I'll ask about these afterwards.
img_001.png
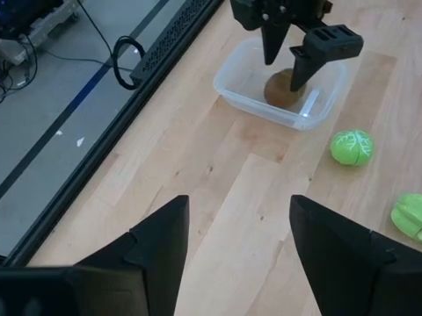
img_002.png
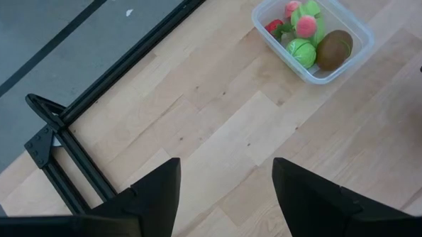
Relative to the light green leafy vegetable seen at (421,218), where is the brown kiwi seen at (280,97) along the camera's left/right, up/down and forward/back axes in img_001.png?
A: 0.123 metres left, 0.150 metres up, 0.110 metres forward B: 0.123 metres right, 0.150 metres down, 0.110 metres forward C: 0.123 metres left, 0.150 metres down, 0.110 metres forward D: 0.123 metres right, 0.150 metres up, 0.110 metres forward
A
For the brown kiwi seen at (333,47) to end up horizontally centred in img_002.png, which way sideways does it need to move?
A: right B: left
B
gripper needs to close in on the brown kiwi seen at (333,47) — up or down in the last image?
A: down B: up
B
